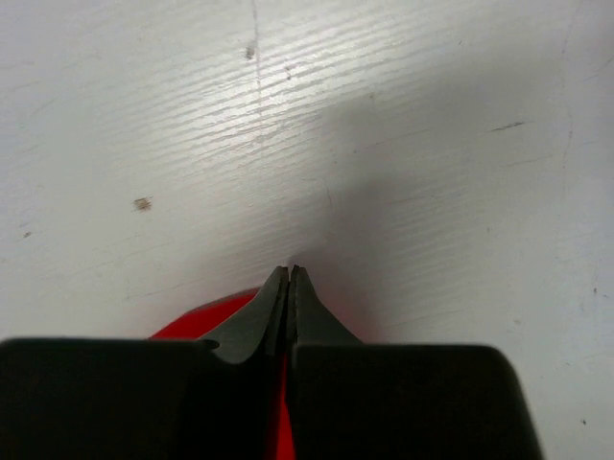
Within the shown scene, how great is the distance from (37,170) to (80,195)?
0.019 m

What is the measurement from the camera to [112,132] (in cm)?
14.5

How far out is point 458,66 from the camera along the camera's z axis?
5.11 inches

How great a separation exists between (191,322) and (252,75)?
10.5 cm

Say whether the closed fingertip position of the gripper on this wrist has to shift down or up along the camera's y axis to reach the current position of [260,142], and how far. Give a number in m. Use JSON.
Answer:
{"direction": "up", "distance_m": 0.052}

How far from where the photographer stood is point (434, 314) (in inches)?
6.20

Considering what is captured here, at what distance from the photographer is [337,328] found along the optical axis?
87mm

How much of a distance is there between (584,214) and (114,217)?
0.610 ft

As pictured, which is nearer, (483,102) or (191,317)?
(483,102)

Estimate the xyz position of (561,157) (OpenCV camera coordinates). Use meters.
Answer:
(0.093, -0.029, 0.136)

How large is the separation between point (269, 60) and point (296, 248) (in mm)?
71

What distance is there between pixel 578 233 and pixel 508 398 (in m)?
0.143

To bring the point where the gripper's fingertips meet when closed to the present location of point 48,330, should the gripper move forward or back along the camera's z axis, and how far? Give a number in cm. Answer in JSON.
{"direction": "forward", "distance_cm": 2.5}

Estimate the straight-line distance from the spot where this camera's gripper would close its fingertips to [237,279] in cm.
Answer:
2.5

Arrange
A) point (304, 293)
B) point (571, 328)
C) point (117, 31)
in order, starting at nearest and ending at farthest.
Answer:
point (304, 293), point (117, 31), point (571, 328)

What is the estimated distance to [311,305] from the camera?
10.3cm

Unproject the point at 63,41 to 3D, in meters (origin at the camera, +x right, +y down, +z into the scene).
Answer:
(-0.090, -0.072, 0.137)

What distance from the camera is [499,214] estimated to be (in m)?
0.143

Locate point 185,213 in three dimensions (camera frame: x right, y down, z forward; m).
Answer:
(-0.049, -0.009, 0.152)

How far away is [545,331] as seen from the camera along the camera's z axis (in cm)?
15.6

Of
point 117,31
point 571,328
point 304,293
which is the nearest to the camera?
point 304,293

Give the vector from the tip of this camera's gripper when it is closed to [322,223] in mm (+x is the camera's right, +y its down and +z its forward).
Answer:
(12, -21, 0)

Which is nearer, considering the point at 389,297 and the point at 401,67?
the point at 401,67

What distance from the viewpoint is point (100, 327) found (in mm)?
172

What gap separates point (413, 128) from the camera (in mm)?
137

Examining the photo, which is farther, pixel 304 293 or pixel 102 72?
pixel 102 72

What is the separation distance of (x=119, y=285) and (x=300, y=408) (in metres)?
0.157
